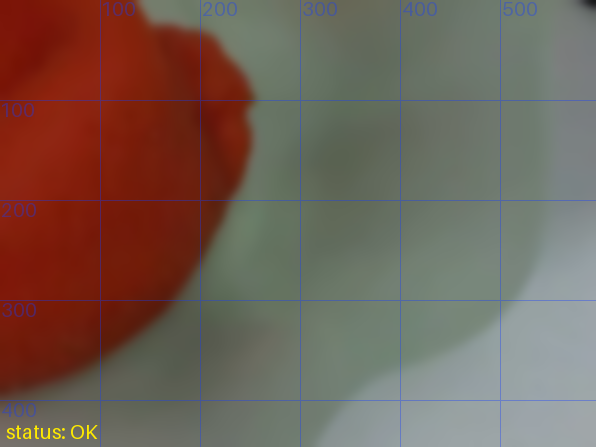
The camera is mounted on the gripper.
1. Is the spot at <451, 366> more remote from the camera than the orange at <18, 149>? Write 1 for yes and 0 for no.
1
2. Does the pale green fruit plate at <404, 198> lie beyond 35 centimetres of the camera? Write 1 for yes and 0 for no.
0
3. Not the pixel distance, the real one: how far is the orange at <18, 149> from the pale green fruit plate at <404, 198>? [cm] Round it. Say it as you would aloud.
Eight centimetres
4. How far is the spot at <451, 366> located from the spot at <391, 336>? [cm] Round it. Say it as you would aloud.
Five centimetres
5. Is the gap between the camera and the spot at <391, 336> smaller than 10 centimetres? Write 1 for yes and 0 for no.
0
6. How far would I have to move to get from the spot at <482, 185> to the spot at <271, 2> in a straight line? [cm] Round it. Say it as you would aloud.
Eight centimetres
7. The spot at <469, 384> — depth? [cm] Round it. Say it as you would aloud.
Twenty-two centimetres
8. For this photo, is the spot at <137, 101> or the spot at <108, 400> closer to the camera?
The spot at <137, 101>
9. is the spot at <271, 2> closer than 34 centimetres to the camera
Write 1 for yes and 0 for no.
1
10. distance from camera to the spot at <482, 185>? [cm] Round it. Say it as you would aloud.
Nineteen centimetres
